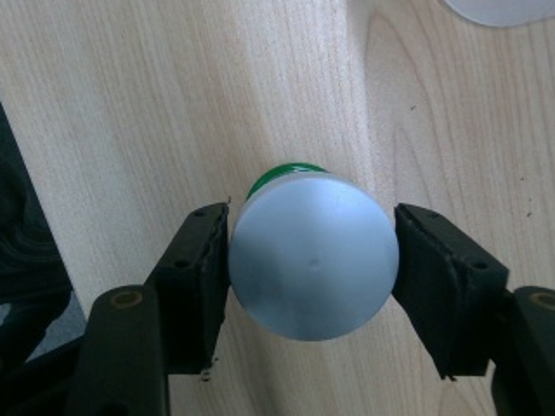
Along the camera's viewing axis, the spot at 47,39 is 5 inches out.
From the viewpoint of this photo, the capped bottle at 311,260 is 3 inches away.
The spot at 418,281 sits 3 inches from the camera.
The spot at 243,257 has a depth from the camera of 3 inches.
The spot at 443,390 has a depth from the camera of 6 inches.
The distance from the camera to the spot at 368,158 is 5 inches.
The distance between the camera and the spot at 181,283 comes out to 3 inches.
